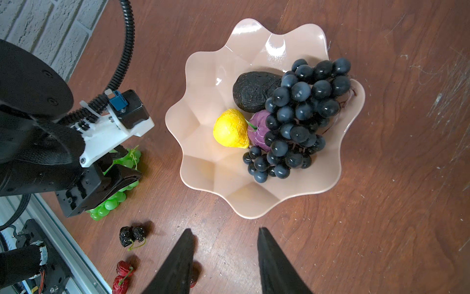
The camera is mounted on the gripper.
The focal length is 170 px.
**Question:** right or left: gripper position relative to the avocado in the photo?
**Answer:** left

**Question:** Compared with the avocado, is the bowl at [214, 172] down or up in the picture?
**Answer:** down

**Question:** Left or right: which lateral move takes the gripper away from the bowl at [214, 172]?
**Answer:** right

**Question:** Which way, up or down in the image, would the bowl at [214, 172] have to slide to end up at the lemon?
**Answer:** up

